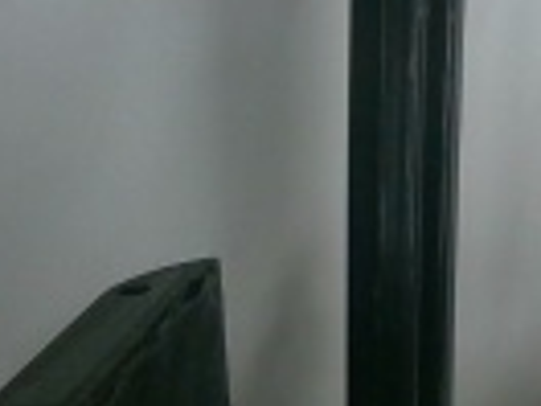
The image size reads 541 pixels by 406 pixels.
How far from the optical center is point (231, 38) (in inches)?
5.20

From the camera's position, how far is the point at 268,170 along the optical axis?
133 millimetres

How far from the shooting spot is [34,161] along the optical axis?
137 mm

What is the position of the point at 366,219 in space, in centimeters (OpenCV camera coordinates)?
(0.9, 0.1, 8.1)

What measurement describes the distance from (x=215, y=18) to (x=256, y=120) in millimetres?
15

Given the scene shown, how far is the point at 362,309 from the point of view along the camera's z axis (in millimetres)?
82

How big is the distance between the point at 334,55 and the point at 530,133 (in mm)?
31

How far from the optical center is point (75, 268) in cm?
12.6

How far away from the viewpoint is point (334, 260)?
0.435 feet

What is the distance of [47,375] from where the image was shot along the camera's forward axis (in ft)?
0.257

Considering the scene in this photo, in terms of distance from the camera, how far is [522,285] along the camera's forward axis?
13.0cm

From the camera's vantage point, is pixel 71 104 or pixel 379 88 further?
pixel 71 104

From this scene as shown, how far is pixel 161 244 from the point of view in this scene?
12.8 centimetres

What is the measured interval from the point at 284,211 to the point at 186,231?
14 millimetres

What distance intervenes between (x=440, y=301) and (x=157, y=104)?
0.065 m

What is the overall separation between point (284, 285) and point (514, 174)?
3.8cm

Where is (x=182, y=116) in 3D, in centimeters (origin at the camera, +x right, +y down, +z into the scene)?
(-1.2, -1.2, 13.4)

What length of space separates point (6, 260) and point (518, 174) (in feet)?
0.248

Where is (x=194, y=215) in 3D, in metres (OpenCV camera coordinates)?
(-0.010, 0.002, 0.133)
